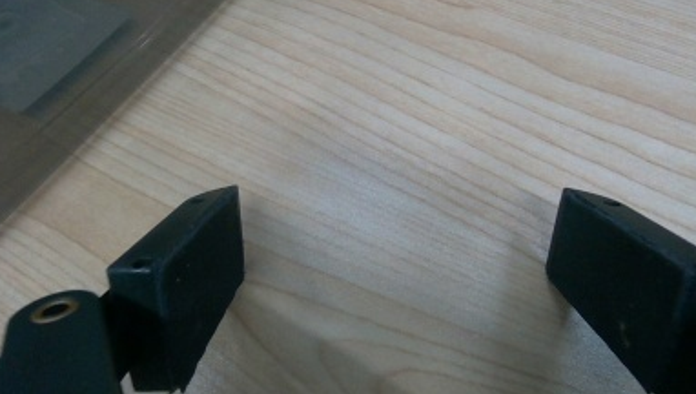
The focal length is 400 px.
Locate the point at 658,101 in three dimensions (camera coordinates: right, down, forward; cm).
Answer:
(10.1, -3.1, 12.5)

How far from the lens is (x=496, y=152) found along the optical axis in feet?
0.385

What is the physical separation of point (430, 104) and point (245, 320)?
0.275 ft

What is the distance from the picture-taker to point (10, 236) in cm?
10.8

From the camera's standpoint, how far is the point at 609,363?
9.0 cm

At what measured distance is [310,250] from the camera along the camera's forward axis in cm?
10.5

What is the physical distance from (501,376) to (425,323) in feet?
0.067

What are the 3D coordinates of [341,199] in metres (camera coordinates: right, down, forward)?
(-0.002, 0.001, 0.111)

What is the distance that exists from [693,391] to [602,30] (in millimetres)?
126

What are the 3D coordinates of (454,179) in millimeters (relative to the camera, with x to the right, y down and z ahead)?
(31, -5, 113)

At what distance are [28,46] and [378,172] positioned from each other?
0.133 meters

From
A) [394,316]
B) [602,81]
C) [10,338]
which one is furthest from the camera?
[602,81]

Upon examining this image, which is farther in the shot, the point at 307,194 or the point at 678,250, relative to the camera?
the point at 307,194

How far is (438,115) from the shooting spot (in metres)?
0.124

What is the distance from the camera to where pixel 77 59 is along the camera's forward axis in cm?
13.8

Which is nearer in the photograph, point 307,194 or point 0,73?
point 307,194

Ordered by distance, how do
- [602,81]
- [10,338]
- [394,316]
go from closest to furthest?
[10,338] → [394,316] → [602,81]

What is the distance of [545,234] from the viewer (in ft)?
0.344

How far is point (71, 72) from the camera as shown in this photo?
13.5 centimetres

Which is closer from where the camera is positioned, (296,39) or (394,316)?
(394,316)

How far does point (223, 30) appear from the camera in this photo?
144 millimetres

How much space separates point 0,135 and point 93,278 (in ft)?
0.202

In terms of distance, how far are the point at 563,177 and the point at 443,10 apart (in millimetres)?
78
